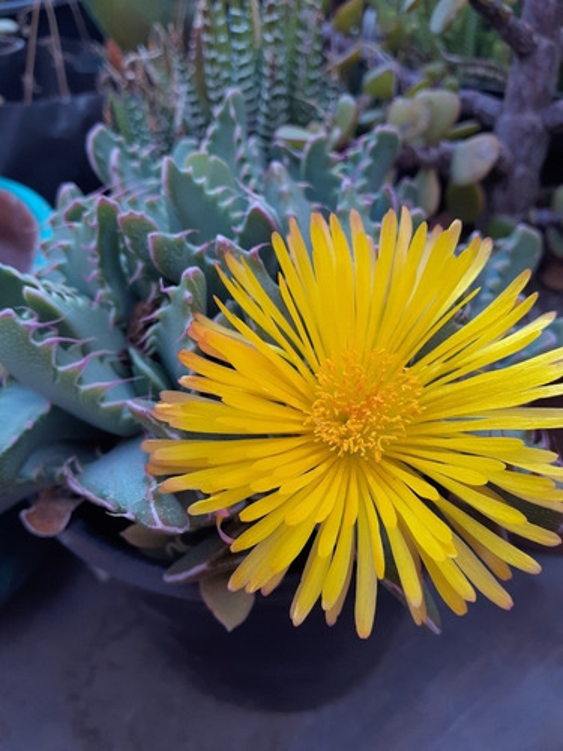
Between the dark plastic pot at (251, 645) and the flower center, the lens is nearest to the flower center.
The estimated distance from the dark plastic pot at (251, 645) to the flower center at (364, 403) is 5.9 centimeters.
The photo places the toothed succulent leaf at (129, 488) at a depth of 17.6 centimeters.
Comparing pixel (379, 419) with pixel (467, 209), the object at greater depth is pixel (467, 209).
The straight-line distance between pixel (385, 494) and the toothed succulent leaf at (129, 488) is 3.9 centimeters.
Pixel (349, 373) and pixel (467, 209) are 11.0 centimeters apart.
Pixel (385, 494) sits 16.7 centimeters from the camera.
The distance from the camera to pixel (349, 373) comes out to 17.7 centimeters.
